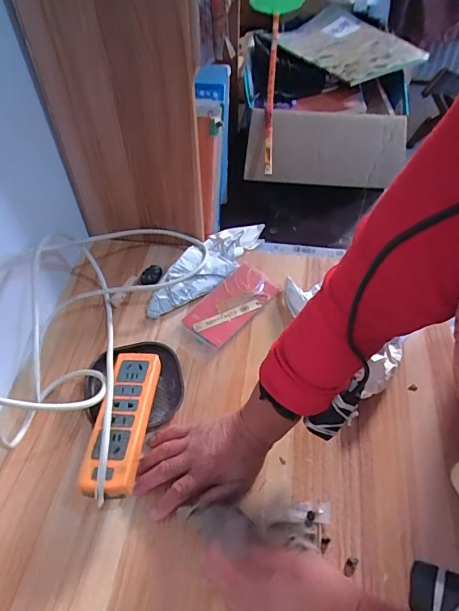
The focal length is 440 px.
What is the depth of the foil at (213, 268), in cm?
69.2
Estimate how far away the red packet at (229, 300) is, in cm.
65.1
